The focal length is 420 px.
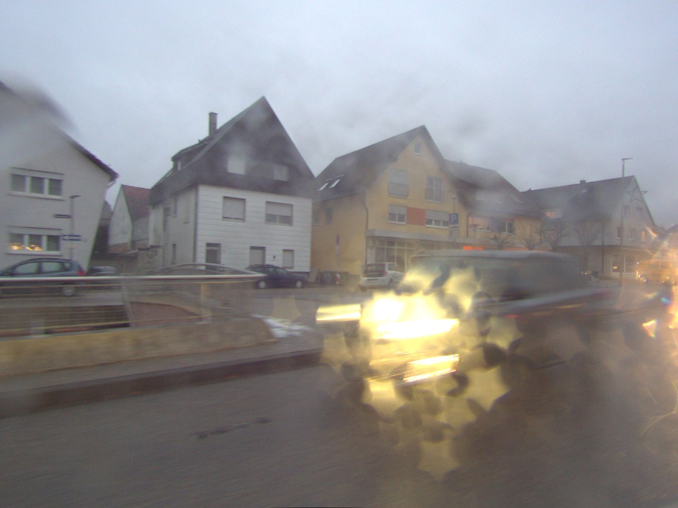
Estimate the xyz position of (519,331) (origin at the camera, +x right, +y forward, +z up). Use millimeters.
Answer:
(2000, 4723, -829)

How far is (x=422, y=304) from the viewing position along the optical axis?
183 inches

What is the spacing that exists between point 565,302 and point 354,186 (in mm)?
27958

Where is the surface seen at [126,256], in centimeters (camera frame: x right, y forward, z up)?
(-1857, 3557, -22)

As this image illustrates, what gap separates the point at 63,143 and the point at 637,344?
24.8 metres

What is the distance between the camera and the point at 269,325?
734 cm

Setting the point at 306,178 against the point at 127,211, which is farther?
the point at 127,211

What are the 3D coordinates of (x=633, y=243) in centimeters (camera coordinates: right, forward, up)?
(3628, 5325, 126)

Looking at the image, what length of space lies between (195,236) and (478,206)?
86.5 ft

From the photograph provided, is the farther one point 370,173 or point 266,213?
point 370,173

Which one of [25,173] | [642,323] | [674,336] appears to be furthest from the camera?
[25,173]

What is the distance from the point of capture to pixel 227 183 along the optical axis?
90.4ft

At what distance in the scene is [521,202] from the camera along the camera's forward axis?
148ft

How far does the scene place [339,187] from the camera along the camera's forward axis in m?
35.5

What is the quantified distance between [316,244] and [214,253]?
12551 mm

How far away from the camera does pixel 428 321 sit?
4.58 meters

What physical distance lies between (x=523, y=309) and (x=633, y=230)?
61955mm

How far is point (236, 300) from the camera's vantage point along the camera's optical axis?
21.7 ft

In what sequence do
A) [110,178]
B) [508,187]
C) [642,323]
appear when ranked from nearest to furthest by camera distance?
[642,323], [110,178], [508,187]

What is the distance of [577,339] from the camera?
5.53m

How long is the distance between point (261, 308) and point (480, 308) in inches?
243

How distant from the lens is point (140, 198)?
45.9 metres

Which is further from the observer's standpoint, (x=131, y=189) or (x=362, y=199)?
(x=131, y=189)
